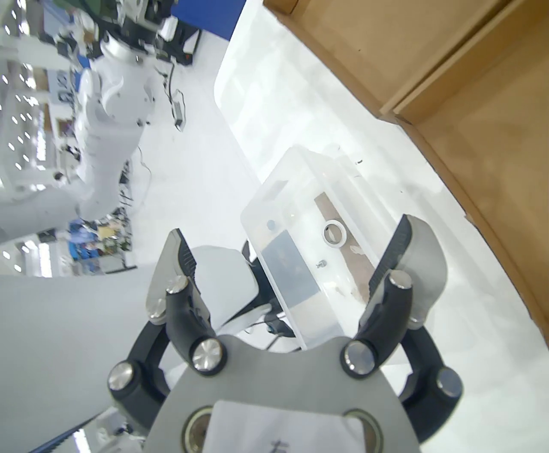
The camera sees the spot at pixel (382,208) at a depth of 30.5 cm.
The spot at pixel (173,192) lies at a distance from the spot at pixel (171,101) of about 113.2 cm.
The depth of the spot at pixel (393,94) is 27.0 cm.
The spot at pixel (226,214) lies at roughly 189.1 cm from the camera.
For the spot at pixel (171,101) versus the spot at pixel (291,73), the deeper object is the spot at pixel (171,101).
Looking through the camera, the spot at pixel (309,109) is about 36.9 cm away.
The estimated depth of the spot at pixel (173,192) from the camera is 264.9 cm.
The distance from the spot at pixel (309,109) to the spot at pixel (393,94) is 14.2 cm.
